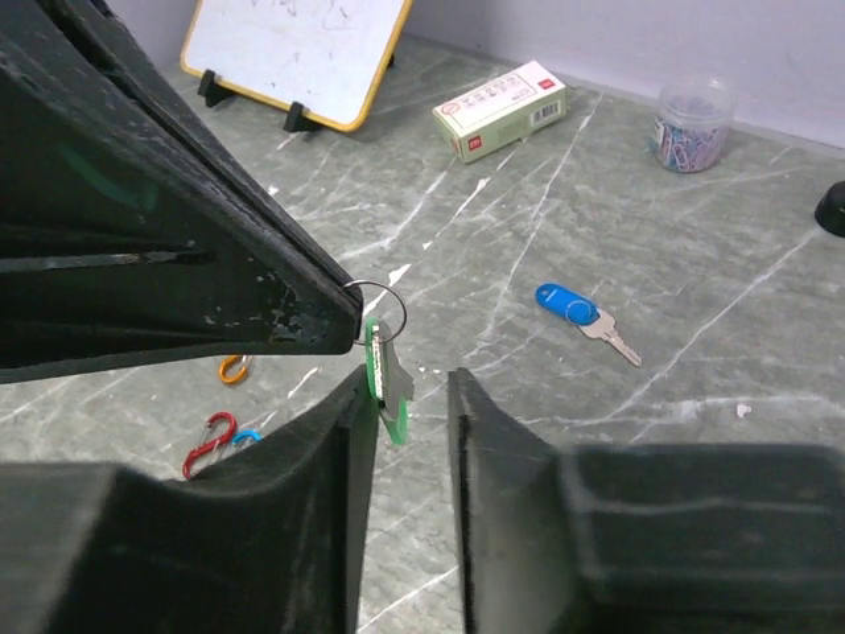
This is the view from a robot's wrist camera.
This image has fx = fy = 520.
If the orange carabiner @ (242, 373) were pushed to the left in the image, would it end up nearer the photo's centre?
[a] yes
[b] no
b
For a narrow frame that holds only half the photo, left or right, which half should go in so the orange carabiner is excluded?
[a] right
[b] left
a
